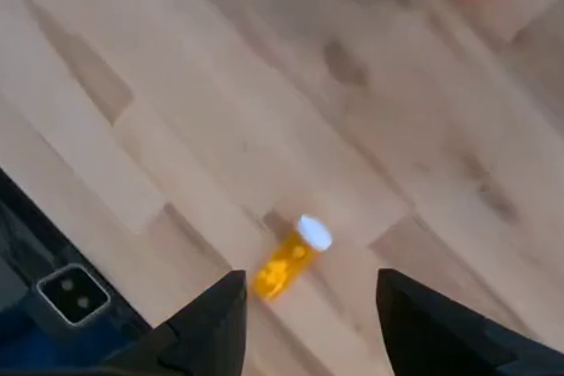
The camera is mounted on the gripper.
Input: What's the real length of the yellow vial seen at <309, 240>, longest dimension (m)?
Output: It comes to about 0.069 meters.
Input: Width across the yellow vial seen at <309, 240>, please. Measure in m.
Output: It measures about 0.023 meters.
